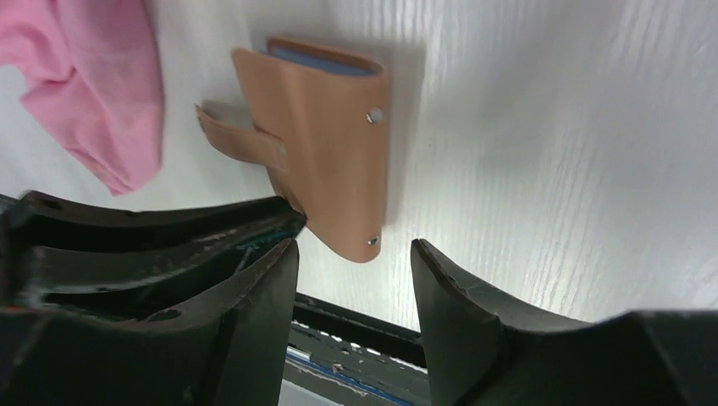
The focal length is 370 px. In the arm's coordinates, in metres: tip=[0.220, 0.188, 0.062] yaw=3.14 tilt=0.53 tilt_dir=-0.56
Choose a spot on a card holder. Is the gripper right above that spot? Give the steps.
Card holder: at (315, 88)
Where the gripper would land: (401, 180)
Gap right in the picture: about -0.028 m
Gap up in the picture: about 0.054 m
Picture right, in the arm's axes = (cos(yaw), sin(yaw)) = (cos(3.14), sin(3.14)) = (-1.000, 0.002)
Picture up, in the arm's axes = (-sin(yaw), cos(yaw)) = (-0.002, -1.000)
Move = gap right * picture right + gap up * picture up = -0.028 * (-1.000, 0.002) + 0.054 * (-0.002, -1.000) = (0.028, -0.054) m
Target = tip + move = (0.220, 0.188) + (0.028, -0.054) = (0.248, 0.134) m
Distance to move = sqrt(0.028^2 + (-0.054)^2) = 0.061 m
Lined up (within 0.02 m)? 0.061 >= 0.02, so no
